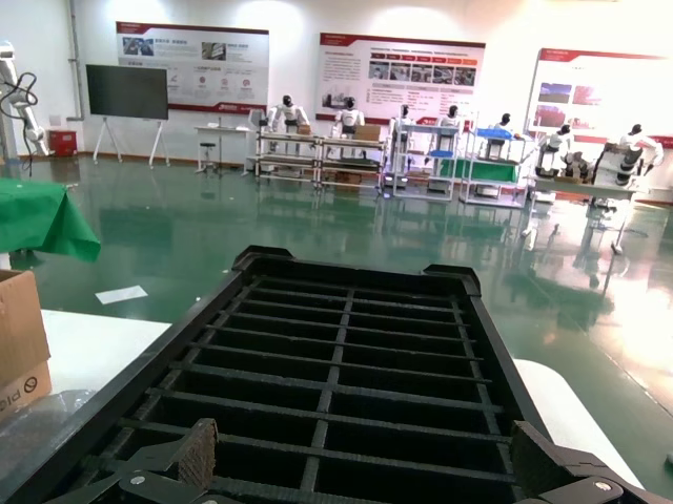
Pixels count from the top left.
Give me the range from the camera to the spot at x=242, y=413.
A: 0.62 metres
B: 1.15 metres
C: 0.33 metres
C
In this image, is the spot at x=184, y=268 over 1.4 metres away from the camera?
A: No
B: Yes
B
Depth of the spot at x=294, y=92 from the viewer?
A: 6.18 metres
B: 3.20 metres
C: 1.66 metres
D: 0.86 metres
A
